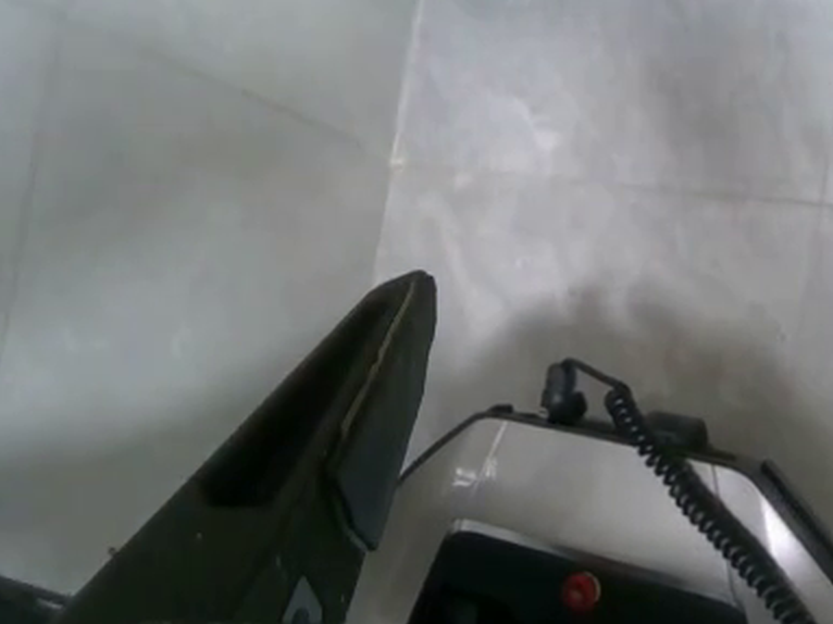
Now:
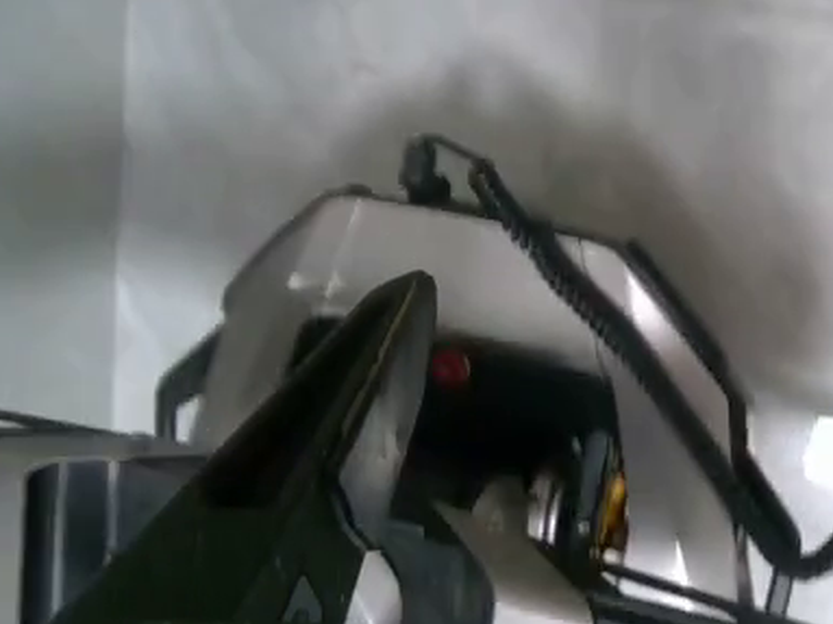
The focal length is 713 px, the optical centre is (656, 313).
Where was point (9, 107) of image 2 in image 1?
[278, 337]
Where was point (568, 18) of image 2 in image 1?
[778, 241]
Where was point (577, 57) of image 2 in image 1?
[787, 277]
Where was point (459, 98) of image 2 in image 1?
[669, 318]
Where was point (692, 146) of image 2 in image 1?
out of view
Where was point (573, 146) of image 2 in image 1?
[784, 363]
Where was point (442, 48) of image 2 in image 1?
[653, 272]
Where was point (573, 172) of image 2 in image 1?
[784, 390]
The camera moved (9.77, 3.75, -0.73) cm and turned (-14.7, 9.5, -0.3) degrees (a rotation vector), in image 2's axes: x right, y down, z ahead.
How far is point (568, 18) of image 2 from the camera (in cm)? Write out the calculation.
Same point in image 1: (778, 241)
Lens distortion: small
Corrected for the turn = (778, 241) rotated by (14.7, -9.5, 0.3) degrees = (663, 49)
Parallax in x = 663 - 568 = 95 px
Pixels from centre = 663 - 656 = 7 px
Depth = (focal length * move right - pixels from centre * move ahead) / parallax = (713 * 9.77 - 7 * (-0.73)) / 95 = (6966.01 - (-5.11)) / 95 = 6971.12 / 95 = 73.4 cm
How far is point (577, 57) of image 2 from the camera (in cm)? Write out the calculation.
Same point in image 1: (787, 277)
Lens distortion: small
Corrected for the turn = (787, 277) rotated by (14.7, -9.5, 0.3) degrees = (671, 89)
Parallax in x = 671 - 577 = 94 px
Pixels from centre = 671 - 656 = 15 px
Depth = (focal length * move right - pixels from centre * move ahead) / parallax = (713 * 9.77 - 15 * (-0.73)) / 94 = (6966.01 - (-10.95)) / 94 = 6976.96 / 94 = 74.2 cm
